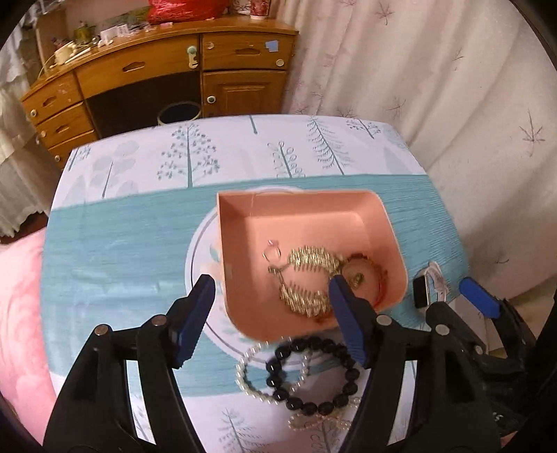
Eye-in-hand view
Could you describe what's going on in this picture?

A black gripper is held over a table with a blue and white leaf-patterned covering, where a pink tray holds some jewelry. More beaded strands, one of them black, lie on the table in front of the tray. A wooden desk with drawers and a pale curtain are in the background.

the depth at pixel (200, 320)?

0.086 metres

Depth order question: does pixel (202, 292) come after the pink tray at (378, 223) going away from the camera? Reply YES or NO.

NO

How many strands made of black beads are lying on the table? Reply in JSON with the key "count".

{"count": 1}

Which one is closer to the lens, pixel (243, 341) or pixel (244, 275), in this image?

pixel (243, 341)

Give me the range from the camera to the point at (140, 244).

0.203 metres

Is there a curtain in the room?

Yes, a pale curtain hangs on the right side.

